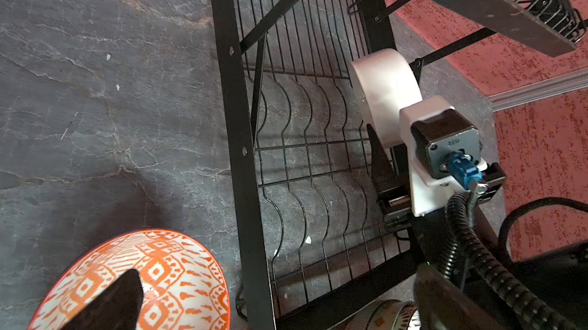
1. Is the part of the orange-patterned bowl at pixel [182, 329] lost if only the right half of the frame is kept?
yes
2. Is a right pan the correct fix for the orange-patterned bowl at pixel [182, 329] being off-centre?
no
